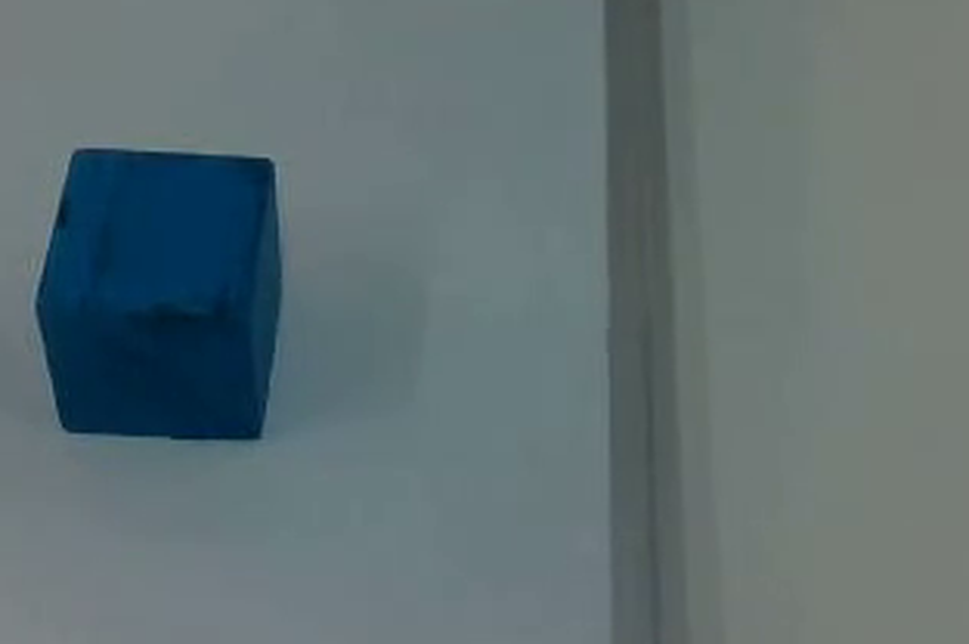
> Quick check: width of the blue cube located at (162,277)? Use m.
0.058 meters
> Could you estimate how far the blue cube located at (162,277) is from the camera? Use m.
0.429 meters
